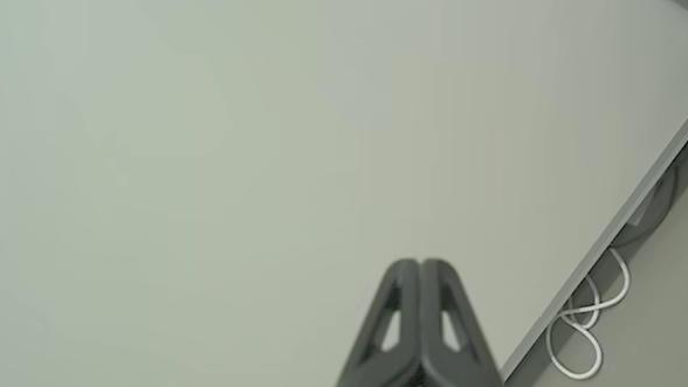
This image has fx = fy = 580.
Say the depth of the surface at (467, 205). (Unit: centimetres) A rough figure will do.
76 centimetres
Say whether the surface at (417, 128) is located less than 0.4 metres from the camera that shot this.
nope
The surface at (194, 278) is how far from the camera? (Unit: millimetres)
821 millimetres
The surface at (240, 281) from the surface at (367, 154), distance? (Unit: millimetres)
257 millimetres
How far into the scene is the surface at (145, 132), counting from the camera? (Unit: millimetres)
743 millimetres
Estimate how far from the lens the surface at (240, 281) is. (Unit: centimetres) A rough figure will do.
82 centimetres
